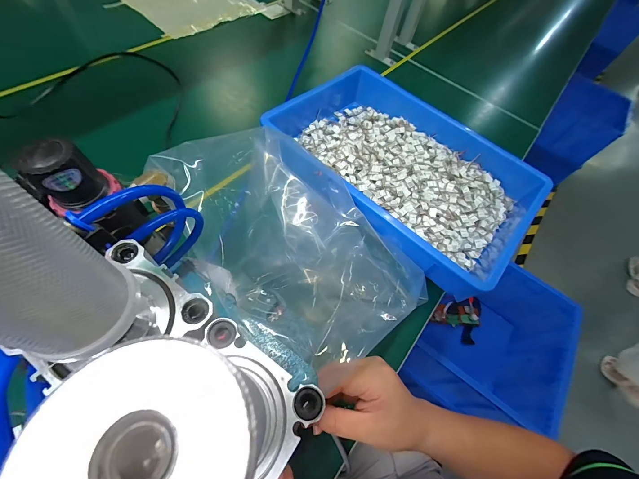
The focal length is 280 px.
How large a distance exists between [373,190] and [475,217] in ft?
0.61

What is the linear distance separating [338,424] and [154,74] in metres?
0.82

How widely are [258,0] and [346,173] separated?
2.394 feet

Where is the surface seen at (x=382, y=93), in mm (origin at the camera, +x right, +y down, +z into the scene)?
(132, -309, 585)

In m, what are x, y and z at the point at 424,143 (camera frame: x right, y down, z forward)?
(0.208, -0.190, 0.549)

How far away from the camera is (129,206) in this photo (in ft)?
0.62

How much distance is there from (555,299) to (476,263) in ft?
1.99

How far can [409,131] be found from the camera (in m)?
0.56

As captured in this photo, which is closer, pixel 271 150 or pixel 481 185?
pixel 271 150

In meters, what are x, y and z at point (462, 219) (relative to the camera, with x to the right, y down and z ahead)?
(0.251, -0.035, 0.486)

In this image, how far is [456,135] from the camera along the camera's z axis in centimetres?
52.9

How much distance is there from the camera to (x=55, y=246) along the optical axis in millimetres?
69

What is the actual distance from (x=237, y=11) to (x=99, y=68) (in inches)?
16.04

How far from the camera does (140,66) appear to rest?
2.103 feet

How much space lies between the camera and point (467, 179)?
50.7 cm

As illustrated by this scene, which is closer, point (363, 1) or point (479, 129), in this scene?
point (479, 129)

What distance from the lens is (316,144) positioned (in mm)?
532

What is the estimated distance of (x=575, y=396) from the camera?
1432 millimetres

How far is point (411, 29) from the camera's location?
78.7 cm

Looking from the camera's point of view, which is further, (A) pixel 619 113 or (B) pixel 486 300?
(A) pixel 619 113

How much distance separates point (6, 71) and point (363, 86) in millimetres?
1050

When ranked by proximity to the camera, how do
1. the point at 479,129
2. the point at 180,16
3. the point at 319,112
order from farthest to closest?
the point at 479,129 > the point at 180,16 > the point at 319,112

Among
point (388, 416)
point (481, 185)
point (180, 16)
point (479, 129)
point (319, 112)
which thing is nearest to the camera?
point (388, 416)
